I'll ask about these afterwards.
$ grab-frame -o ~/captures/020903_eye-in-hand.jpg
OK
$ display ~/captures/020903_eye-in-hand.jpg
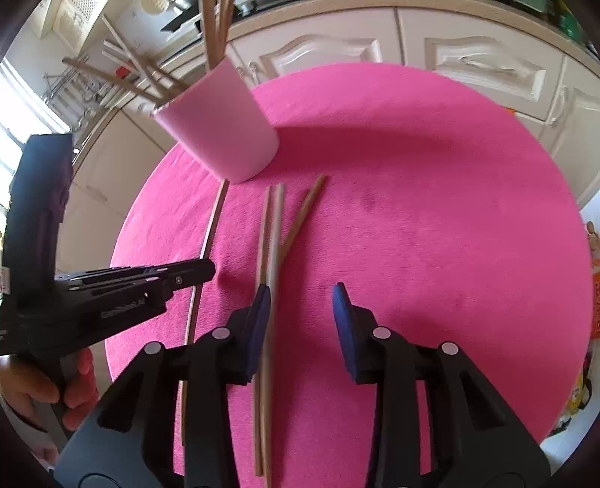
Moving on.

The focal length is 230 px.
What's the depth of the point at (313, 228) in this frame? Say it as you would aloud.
seventeen centimetres
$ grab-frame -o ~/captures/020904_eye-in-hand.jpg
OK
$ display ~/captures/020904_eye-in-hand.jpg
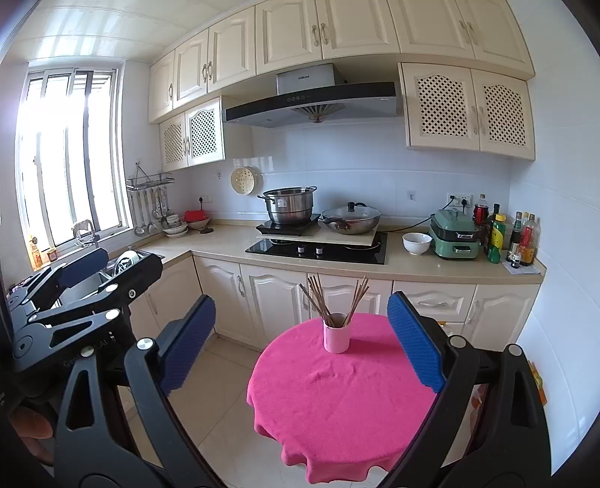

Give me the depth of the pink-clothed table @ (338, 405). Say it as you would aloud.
forty-five centimetres
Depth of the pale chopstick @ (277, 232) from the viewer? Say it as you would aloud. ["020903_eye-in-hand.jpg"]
eighteen centimetres
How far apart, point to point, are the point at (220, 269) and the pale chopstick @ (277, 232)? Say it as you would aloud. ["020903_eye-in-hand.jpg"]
six centimetres
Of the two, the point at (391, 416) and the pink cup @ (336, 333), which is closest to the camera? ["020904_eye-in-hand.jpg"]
the point at (391, 416)
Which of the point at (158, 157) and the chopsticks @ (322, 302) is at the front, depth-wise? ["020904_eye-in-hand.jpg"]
the chopsticks @ (322, 302)
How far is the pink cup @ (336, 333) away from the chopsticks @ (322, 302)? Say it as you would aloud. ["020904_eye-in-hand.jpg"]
ten centimetres
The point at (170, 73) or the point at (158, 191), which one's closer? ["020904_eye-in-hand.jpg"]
the point at (170, 73)
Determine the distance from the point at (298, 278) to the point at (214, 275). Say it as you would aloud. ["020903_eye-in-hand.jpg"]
seven centimetres
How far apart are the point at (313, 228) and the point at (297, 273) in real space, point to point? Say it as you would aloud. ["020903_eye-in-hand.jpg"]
three centimetres
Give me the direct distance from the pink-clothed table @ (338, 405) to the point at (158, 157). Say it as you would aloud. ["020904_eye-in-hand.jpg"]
two hundred four centimetres
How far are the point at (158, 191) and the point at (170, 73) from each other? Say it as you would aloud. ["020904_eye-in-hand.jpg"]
ninety-nine centimetres
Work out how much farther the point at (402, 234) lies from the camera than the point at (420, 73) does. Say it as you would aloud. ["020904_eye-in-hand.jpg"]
fifty-four centimetres
